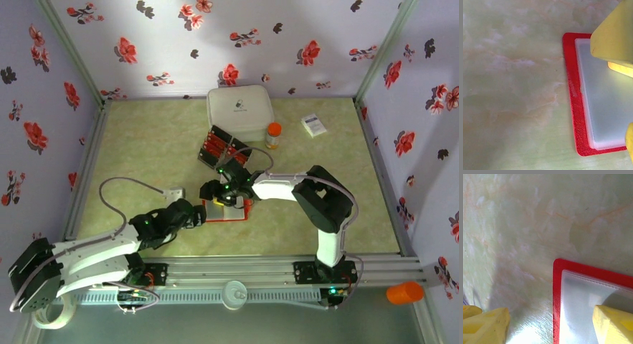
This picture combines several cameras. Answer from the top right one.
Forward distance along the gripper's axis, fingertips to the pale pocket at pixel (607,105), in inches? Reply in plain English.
The axial distance from the jaws to the pale pocket at pixel (607,105) is 2.2 in.
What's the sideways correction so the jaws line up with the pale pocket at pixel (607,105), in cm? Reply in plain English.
Measured left/right from the fingertips, the pale pocket at pixel (607,105) sits 6.5 cm to the right.
